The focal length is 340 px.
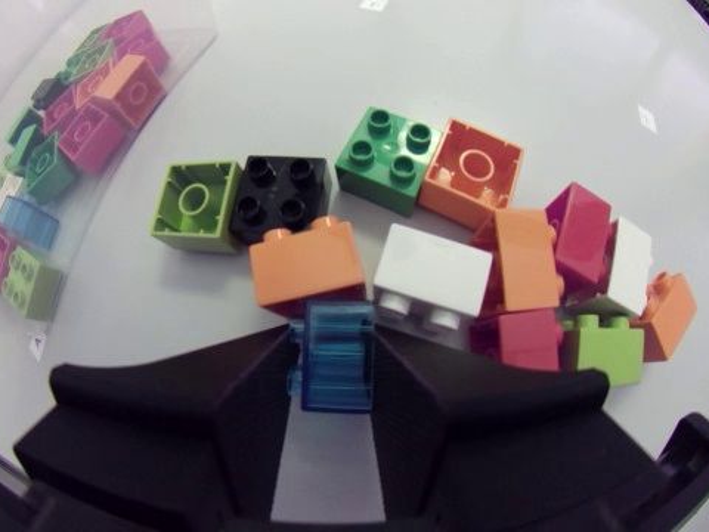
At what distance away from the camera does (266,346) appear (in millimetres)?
74

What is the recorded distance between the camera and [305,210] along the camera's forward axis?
0.361 ft

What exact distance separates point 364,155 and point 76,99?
0.134m

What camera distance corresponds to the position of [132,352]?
4.79 inches

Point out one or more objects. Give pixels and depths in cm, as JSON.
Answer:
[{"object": "orange brick", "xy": [306, 265], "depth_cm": 9.6}, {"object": "blue brick", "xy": [336, 348], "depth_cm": 8.7}, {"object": "white brick", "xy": [432, 274], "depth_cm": 9.2}]

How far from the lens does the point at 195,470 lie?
0.035m

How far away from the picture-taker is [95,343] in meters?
0.123

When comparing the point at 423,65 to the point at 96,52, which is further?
the point at 423,65

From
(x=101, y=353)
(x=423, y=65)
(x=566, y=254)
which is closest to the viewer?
(x=566, y=254)

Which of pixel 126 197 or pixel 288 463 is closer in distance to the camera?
pixel 288 463

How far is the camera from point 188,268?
13.0 cm

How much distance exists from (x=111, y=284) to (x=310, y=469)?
12.2 cm

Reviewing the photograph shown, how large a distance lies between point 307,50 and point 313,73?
0.021 meters

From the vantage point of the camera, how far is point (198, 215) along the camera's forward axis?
0.113m

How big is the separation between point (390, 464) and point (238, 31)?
0.236m

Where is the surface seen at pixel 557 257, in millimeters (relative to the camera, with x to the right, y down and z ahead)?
(63, -1, 91)

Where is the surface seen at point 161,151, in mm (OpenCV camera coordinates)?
(-100, -59, 147)

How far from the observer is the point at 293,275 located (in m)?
0.095
